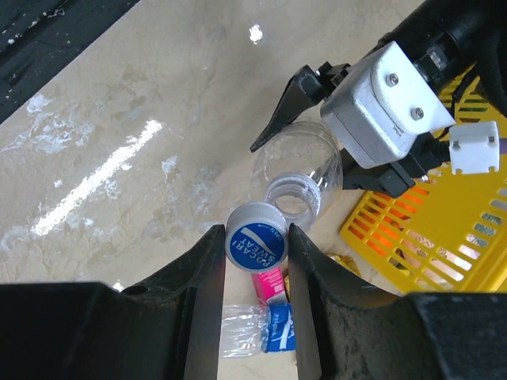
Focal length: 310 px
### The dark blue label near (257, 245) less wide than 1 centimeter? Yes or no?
No.

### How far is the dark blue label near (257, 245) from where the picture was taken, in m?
0.14 meters.

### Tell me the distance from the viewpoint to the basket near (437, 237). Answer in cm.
39 centimeters.

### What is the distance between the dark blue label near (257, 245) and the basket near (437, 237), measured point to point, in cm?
34 centimeters.

